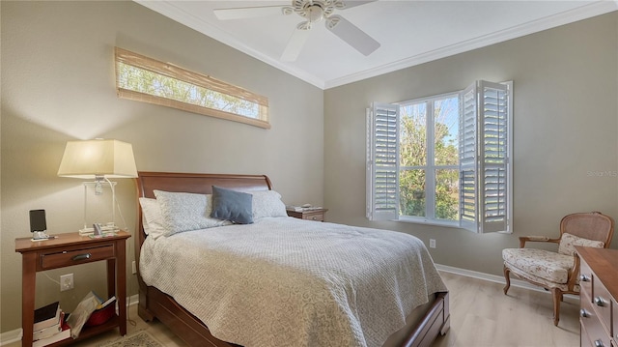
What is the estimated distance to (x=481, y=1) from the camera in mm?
2537

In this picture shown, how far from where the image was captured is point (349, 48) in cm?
349

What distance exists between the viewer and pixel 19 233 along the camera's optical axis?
6.40 ft

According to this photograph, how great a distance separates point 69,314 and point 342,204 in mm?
3533

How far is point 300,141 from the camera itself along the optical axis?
4.34 m

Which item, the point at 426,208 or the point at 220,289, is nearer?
the point at 220,289

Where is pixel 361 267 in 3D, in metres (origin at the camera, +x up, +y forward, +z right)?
(-0.50, 1.40, 0.28)

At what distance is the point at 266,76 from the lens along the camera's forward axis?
377 centimetres

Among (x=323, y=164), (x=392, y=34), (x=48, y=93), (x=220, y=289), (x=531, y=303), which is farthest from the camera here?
(x=323, y=164)

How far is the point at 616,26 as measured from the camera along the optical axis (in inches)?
99.5

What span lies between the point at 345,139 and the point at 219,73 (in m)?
2.24

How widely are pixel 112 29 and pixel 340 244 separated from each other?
8.85 feet

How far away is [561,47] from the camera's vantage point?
278 cm

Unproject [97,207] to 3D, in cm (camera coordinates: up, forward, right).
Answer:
(-29, 227, -182)

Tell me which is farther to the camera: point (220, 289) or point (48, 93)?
point (48, 93)

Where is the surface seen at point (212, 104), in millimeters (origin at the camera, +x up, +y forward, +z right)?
(805, 3102, -1128)

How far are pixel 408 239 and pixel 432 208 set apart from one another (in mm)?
1999

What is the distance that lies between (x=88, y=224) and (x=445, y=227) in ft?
12.9

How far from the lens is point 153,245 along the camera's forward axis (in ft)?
6.93

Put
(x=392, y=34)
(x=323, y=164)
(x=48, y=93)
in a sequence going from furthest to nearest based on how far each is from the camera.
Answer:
(x=323, y=164) > (x=392, y=34) > (x=48, y=93)

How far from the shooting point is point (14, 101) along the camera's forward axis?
1918 mm

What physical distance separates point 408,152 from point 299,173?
5.65ft

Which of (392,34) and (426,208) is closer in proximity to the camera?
(392,34)
